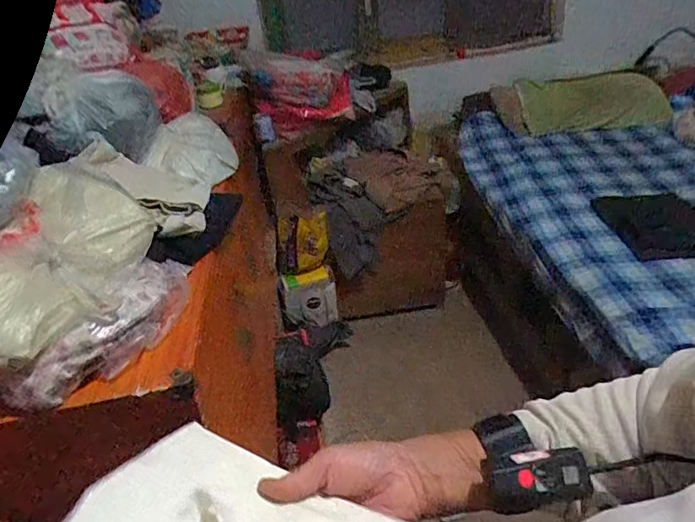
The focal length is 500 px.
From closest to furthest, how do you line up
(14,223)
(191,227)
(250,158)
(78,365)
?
1. (78,365)
2. (14,223)
3. (191,227)
4. (250,158)

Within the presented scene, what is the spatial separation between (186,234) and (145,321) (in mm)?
222

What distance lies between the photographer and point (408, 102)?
2.277 m

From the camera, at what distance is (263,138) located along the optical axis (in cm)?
166.7

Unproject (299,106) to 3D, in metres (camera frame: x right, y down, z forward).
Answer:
(-0.168, -0.536, 1.735)

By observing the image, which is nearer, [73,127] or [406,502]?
[406,502]

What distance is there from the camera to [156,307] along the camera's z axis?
0.631 m

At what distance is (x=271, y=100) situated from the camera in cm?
175.4

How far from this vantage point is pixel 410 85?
213.0 centimetres

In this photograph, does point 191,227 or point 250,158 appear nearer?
point 191,227

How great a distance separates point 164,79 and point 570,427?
3.873 feet

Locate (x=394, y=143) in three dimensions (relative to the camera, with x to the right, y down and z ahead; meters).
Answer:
(0.194, -0.485, 2.064)

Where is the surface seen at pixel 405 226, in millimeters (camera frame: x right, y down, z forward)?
(209, -125, 1801)

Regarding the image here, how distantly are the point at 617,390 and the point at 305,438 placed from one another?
928 millimetres

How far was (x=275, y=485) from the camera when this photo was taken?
1.247ft

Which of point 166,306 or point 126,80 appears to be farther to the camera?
point 126,80

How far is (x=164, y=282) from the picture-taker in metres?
0.671

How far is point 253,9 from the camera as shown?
175.4 cm

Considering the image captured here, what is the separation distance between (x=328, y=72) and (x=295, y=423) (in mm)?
1199

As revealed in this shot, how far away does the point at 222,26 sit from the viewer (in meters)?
1.872

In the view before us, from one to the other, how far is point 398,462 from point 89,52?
107.3 cm

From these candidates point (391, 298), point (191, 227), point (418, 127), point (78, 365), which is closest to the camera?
point (78, 365)

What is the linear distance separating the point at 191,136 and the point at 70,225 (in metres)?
0.448
